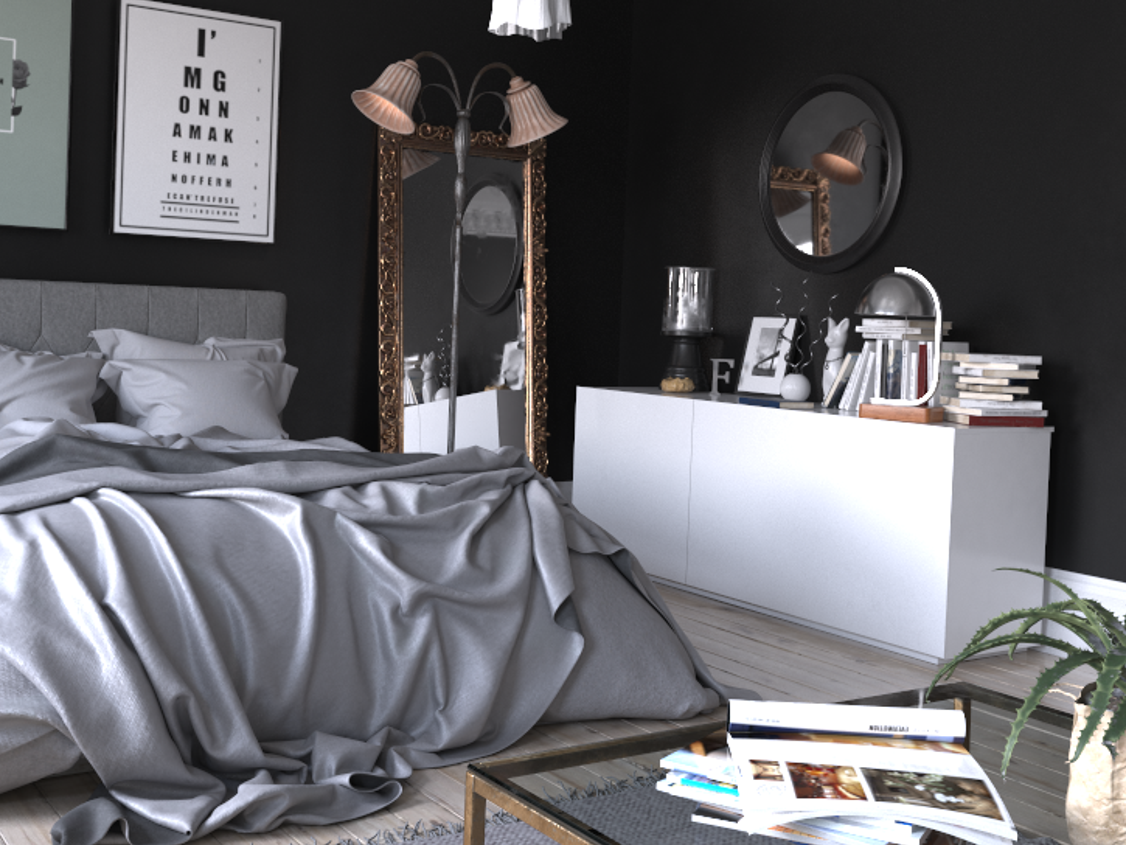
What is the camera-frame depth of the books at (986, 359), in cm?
532.5
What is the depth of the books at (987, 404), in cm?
533.1
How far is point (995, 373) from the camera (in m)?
5.314
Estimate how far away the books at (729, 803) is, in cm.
183.6
